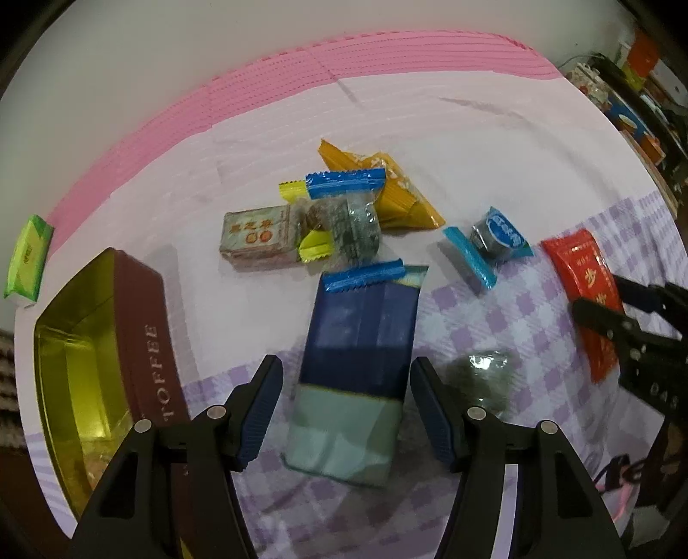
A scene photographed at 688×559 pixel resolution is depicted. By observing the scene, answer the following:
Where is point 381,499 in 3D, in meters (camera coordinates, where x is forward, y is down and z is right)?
(0.114, 0.117, 0.021)

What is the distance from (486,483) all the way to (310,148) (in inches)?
8.96

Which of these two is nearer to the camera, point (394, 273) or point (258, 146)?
point (394, 273)

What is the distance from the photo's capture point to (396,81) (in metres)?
0.222

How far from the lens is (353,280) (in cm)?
13.2

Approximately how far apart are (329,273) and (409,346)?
5.4 centimetres

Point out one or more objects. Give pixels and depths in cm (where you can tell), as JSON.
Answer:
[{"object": "green packet", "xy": [28, 262]}, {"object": "orange packet", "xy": [399, 193], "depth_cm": 13.2}, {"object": "brown box", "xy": [254, 237], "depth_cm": 14.3}, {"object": "light blue candy", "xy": [490, 245], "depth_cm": 13.0}, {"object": "dark clear-wrapped snack", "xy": [477, 374]}, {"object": "open brown toffee tin", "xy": [142, 336], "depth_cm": 12.6}]

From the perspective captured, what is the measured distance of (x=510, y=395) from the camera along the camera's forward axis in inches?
4.94

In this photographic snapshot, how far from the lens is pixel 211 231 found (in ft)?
0.576

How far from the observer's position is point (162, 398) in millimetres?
120

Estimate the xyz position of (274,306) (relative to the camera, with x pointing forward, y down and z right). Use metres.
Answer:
(0.154, 0.009, -0.042)

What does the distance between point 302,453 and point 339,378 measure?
0.045m

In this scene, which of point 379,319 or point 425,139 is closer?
point 379,319

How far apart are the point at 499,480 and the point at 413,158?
20.2cm

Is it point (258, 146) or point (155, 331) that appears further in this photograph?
point (258, 146)

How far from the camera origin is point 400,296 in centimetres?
13.0

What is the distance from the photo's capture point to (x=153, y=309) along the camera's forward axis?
146 millimetres

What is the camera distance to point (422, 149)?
184 millimetres
